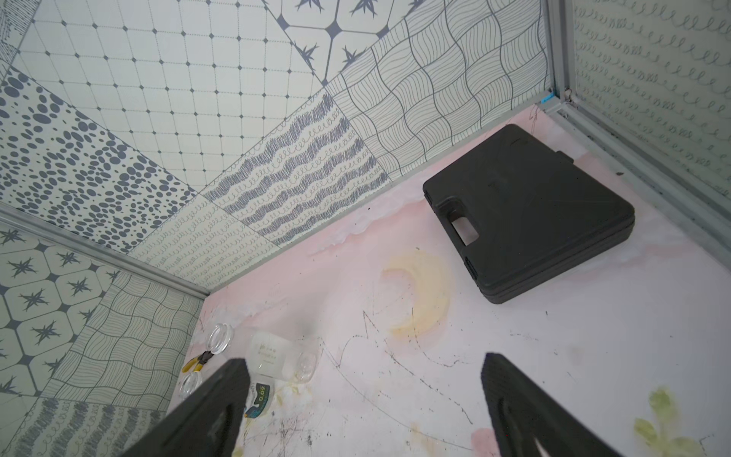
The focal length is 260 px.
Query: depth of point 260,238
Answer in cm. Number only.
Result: 78.8
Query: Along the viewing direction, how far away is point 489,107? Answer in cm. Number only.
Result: 56.1
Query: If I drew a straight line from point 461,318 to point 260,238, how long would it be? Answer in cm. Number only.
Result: 61.7
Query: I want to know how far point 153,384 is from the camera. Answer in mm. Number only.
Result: 744
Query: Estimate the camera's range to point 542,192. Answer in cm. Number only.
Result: 34.8
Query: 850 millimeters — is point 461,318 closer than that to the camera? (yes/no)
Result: Yes
